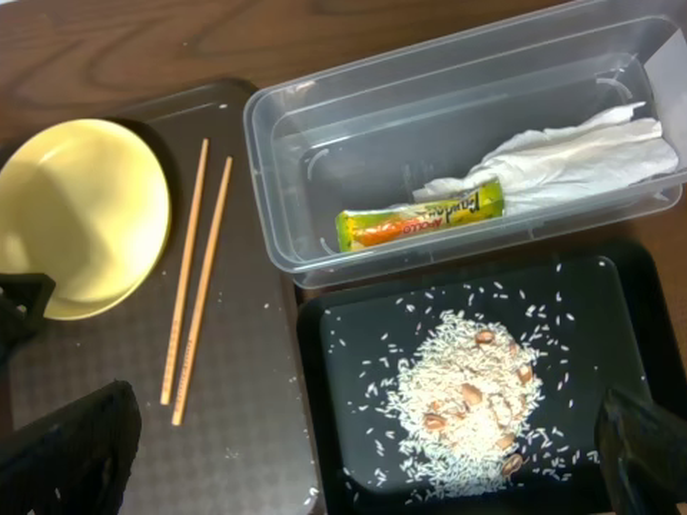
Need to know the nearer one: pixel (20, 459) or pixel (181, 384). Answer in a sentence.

Between pixel (20, 459) and pixel (181, 384), the one that comes first in depth is pixel (20, 459).

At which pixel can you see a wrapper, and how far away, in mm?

(418, 219), 363 millimeters

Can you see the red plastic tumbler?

no

